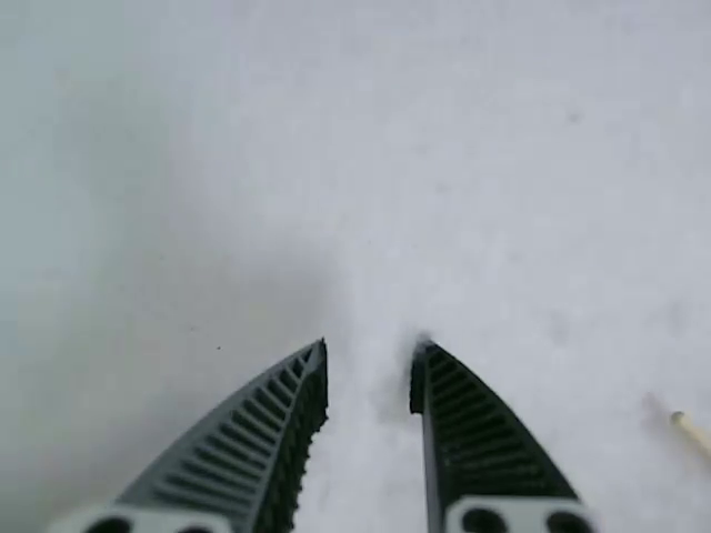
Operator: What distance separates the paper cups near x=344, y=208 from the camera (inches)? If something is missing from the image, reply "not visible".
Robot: not visible
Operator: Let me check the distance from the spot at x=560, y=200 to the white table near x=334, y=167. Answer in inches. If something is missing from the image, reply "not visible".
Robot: 3.5 in.
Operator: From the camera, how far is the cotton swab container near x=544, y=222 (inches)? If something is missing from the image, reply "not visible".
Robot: not visible
